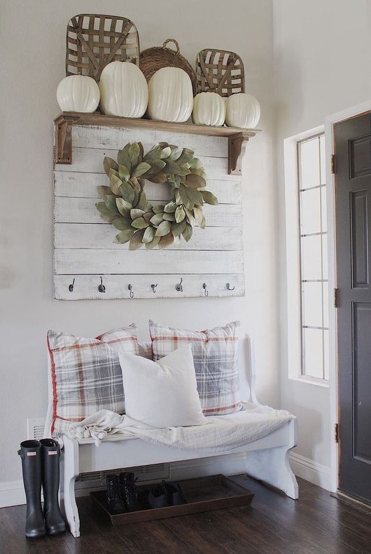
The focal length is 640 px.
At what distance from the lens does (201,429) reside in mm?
3264

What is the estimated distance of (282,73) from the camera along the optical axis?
412 centimetres

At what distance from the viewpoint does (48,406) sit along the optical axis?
138 inches

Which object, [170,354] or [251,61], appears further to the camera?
[251,61]

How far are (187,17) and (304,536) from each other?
3059 mm

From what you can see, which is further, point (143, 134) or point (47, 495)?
point (143, 134)

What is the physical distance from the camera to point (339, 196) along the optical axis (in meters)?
3.59

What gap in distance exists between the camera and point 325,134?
3.71m

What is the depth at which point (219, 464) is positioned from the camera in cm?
396

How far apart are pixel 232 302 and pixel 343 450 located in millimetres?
1117

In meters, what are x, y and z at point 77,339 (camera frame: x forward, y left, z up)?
(3.41, 0.58, -0.33)

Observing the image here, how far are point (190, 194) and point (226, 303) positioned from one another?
0.75 meters

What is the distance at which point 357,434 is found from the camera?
3.47m

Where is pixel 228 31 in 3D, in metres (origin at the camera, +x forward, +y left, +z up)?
(4.10, -0.27, 1.58)

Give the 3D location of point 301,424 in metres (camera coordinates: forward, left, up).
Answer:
(3.96, -0.72, -0.91)

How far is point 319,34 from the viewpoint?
376 centimetres

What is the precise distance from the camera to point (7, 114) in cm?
356

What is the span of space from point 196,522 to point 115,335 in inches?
41.9

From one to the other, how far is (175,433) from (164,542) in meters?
0.50

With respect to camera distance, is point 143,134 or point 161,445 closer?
point 161,445

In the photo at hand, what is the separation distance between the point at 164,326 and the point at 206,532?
3.71ft
